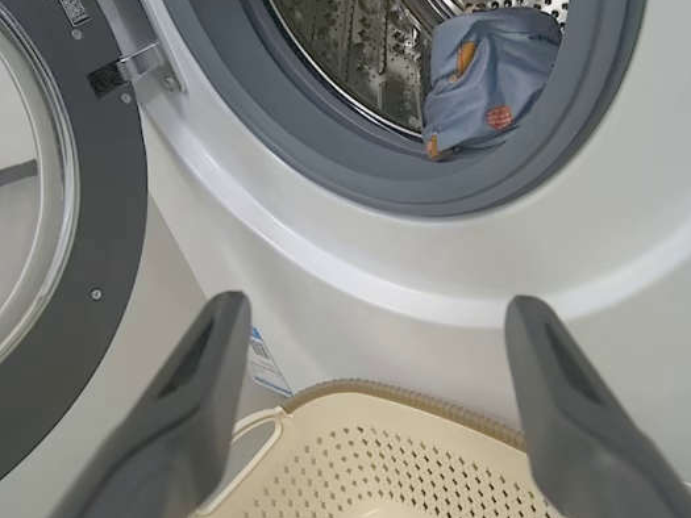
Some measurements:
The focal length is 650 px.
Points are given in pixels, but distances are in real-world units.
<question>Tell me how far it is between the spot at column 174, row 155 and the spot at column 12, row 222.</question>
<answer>13.1 centimeters.</answer>
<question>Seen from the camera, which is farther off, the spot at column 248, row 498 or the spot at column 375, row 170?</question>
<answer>The spot at column 248, row 498.</answer>
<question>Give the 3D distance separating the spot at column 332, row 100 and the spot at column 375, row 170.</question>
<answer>8.3 centimeters.</answer>
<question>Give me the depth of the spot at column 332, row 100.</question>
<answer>48.3 centimeters.</answer>
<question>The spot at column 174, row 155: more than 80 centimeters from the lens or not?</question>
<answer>Nope.</answer>
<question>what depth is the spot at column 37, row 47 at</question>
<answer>42.1 centimeters.</answer>
